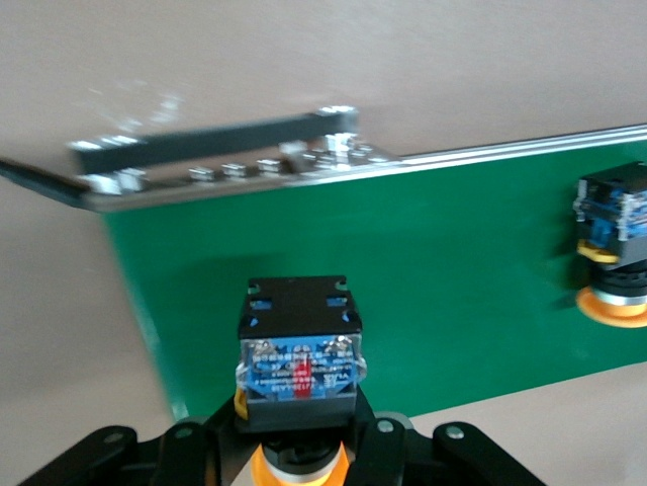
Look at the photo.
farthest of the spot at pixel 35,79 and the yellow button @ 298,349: The spot at pixel 35,79.
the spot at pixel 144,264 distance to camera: 17.1 centimetres.
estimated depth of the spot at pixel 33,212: 21.5 centimetres.
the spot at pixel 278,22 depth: 20.3 centimetres.
